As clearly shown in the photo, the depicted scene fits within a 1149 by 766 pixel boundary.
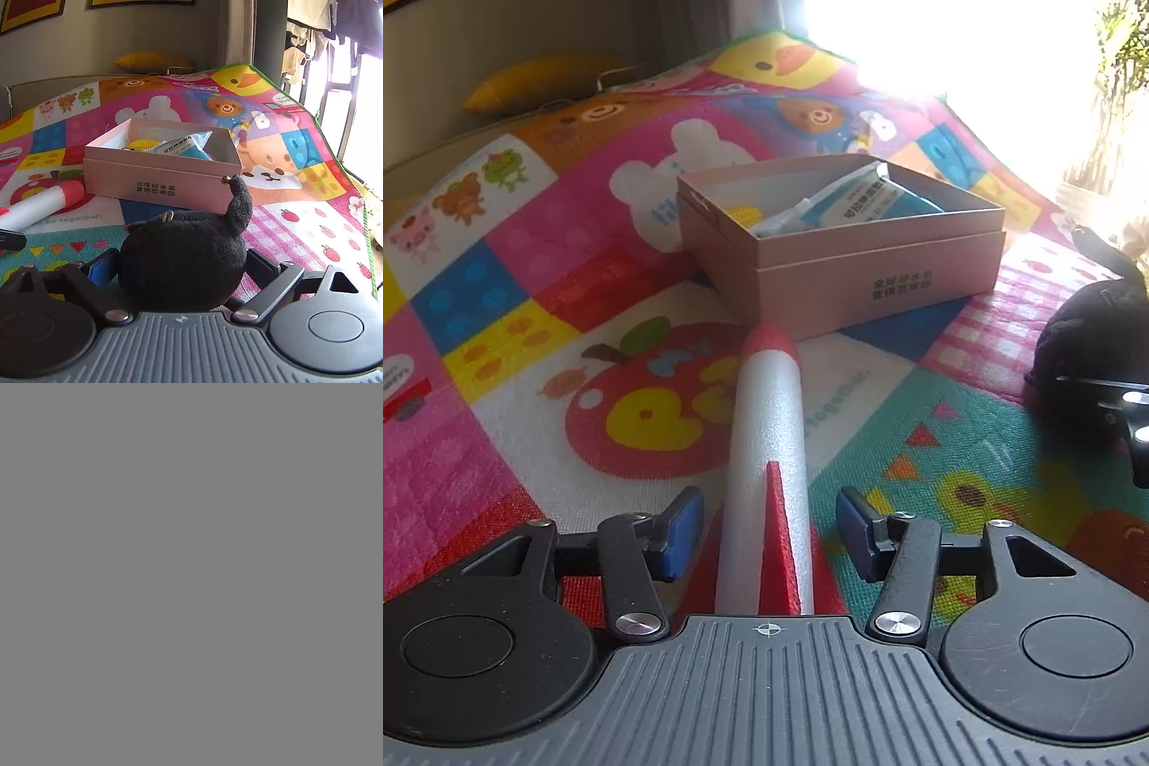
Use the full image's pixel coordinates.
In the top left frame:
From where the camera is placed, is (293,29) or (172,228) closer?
(172,228)

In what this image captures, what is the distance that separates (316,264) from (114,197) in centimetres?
25.9

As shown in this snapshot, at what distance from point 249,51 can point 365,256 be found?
0.713 m

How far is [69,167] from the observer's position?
0.349 m

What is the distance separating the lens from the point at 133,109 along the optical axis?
18.59 inches

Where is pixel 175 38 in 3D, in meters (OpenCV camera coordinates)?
(-0.084, -0.930, 1.096)

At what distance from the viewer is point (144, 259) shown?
0.353 ft

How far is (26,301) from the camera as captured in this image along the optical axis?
0.050 metres

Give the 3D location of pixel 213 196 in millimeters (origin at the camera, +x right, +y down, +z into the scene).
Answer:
(26, 6, 266)

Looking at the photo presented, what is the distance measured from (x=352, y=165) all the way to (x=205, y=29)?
2.209 m

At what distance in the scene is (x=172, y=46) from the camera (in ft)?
3.660

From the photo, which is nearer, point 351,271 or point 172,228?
point 172,228

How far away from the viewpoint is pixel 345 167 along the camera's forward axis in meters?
2.108

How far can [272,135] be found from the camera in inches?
18.87

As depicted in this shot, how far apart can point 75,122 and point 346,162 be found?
2.827 m

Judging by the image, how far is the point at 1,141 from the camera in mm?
411

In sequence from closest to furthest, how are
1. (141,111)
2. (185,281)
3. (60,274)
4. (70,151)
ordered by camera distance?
1. (60,274)
2. (185,281)
3. (70,151)
4. (141,111)
